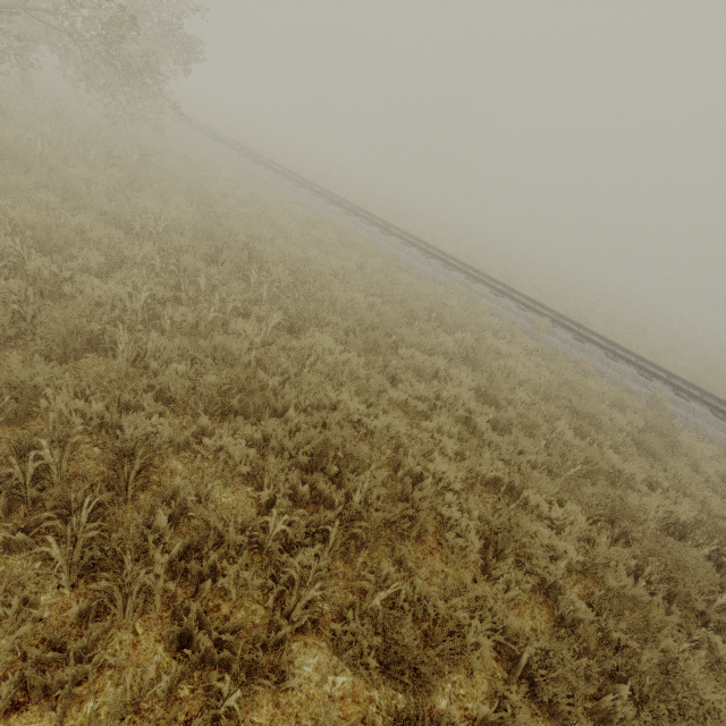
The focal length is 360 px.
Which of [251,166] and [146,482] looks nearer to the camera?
[146,482]

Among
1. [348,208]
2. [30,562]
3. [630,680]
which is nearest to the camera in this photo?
[30,562]

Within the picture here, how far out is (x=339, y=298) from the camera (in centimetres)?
736

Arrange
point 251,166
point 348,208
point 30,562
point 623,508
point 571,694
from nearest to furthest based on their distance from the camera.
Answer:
point 30,562
point 571,694
point 623,508
point 348,208
point 251,166

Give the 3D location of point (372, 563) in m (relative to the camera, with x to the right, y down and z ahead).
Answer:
(0.09, 1.93, 3.50)

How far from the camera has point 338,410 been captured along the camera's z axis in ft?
16.0

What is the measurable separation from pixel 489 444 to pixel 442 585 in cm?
289

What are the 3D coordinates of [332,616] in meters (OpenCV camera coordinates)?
(-0.26, 2.19, 3.13)

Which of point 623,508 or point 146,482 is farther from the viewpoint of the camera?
point 623,508

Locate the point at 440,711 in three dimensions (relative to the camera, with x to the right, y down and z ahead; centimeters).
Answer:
(61, 274, 286)

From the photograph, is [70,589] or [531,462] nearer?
[70,589]

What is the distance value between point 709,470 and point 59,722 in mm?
10693

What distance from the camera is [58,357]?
4.15 meters

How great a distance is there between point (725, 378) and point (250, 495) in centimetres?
2488

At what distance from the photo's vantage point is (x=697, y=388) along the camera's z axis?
12.3m

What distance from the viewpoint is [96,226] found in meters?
6.70

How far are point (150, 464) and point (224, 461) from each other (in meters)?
0.72

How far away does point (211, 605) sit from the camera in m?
2.88

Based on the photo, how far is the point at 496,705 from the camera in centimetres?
276

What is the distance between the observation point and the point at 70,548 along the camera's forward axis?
7.70 feet

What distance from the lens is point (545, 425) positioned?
6.50 meters
